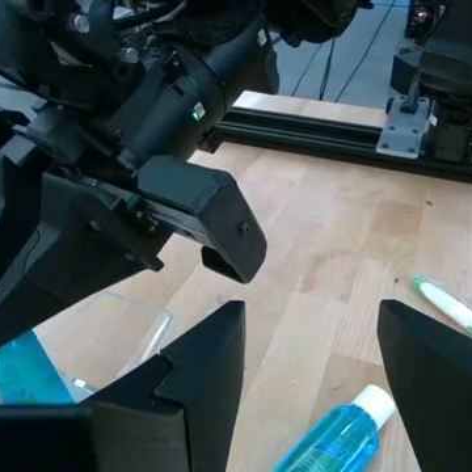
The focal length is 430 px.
Find which of the teal bottle @ (338, 446) and the green toothbrush is closer to the robot's fingertips.
The teal bottle
